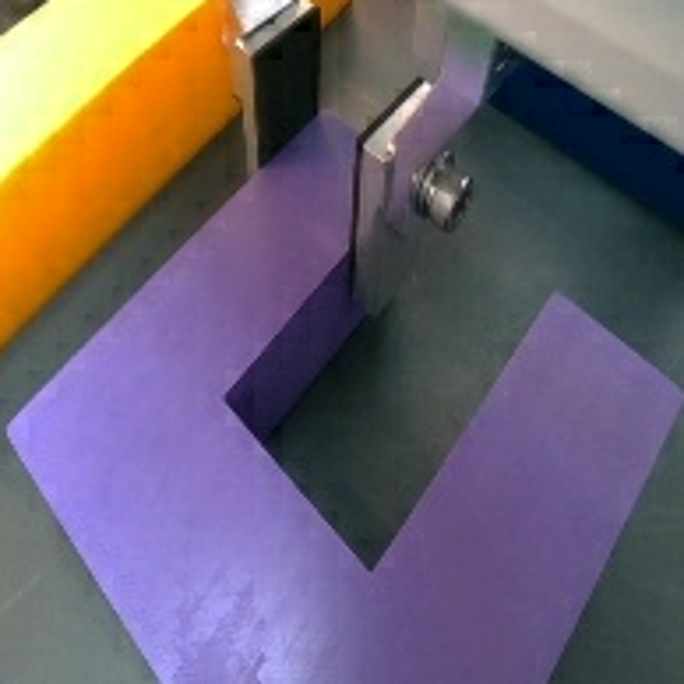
[request] Between the spot at pixel <541, 266> and the spot at pixel <40, 181>, which is further from where the shot was taken?
[reply] The spot at pixel <541, 266>.
[request] Between the spot at pixel <132, 611> and the spot at pixel <449, 135>, which is further from where the shot was taken?
[reply] The spot at pixel <449, 135>.
[request] Between the spot at pixel <128, 671> and the spot at pixel <326, 121>, which is further from where the shot was taken?
[reply] The spot at pixel <326, 121>.
